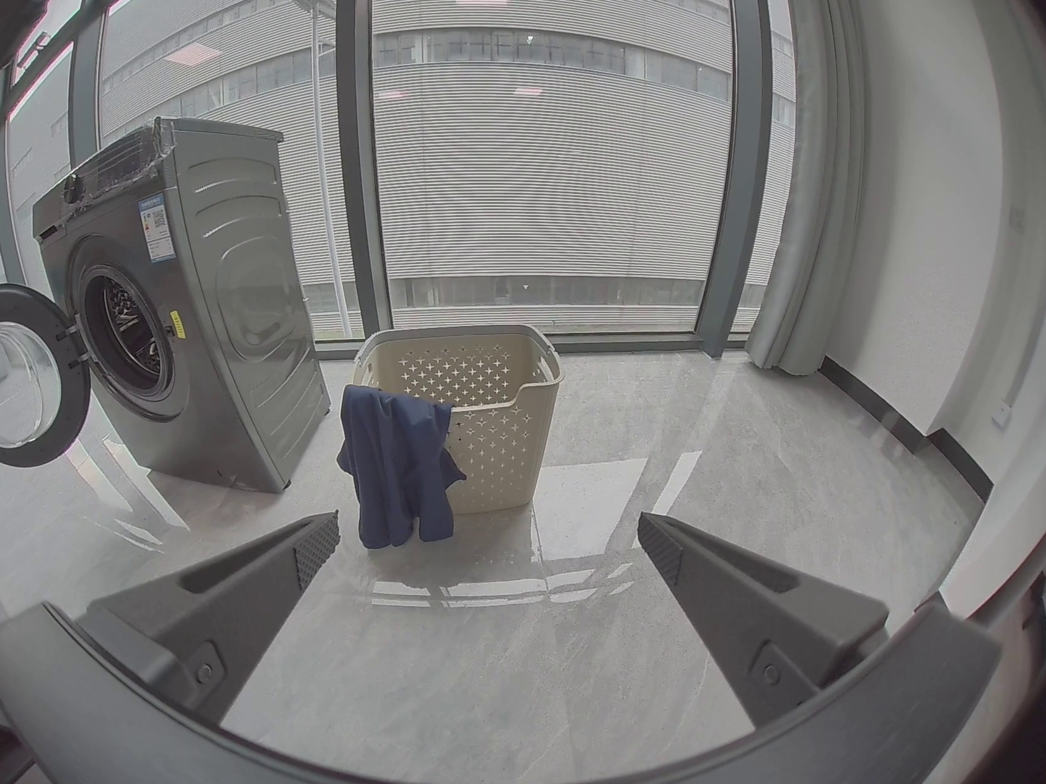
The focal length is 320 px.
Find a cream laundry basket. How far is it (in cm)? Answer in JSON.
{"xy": [498, 373], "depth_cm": 78.3}
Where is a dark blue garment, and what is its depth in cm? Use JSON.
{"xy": [394, 452], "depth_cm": 50.8}
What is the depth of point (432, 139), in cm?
100.5
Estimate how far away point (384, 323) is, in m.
1.243
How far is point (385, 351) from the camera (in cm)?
71.5
